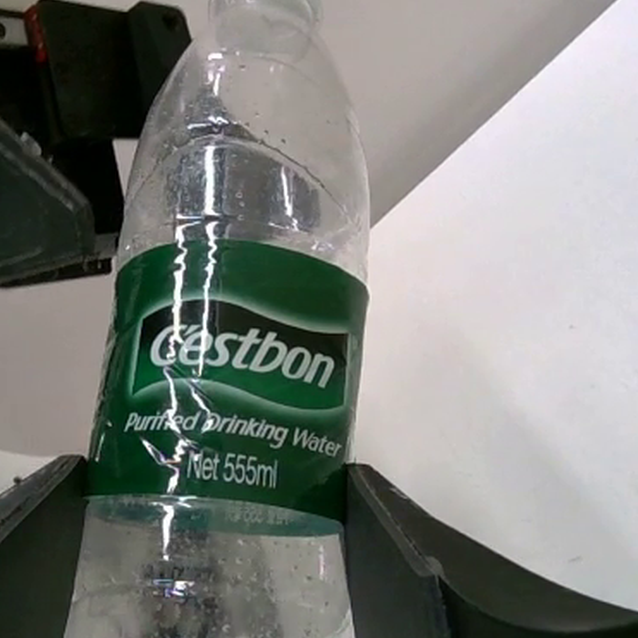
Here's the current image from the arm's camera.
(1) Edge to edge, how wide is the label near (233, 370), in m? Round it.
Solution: Somewhere near 0.06 m.
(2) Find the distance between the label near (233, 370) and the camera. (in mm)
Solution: It's roughly 138 mm from the lens.
